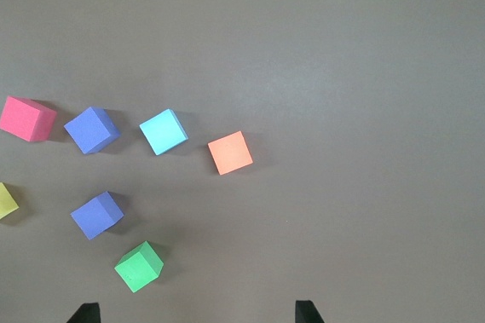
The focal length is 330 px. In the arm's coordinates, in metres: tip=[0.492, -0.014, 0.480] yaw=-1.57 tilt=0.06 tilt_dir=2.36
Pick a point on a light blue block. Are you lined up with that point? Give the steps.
Light blue block: pixel (164, 132)
Spot straight below the gripper: (223, 177)
Offset right in the image ≈ -0.099 m
Offset up in the image ≈ 0.088 m
Image right, in the arm's axes = (cos(yaw), sin(yaw)) = (cos(-1.57), sin(-1.57)) = (0.001, -1.000)
Image up, in the arm's axes = (-sin(yaw), cos(yaw)) = (1.000, 0.001)
Move = offset right × image right + offset up × image up = -0.099 × (0.001, -1.000) + 0.088 × (1.000, 0.001) = (0.088, 0.099) m
New position = tip + move = (0.492, -0.014) + (0.088, 0.099) = (0.580, 0.085) m
Distance to move = √(0.088² + 0.099²) = 0.132 m
Lined up (within 0.02 m)? 0.132 ≥ 0.02, so no
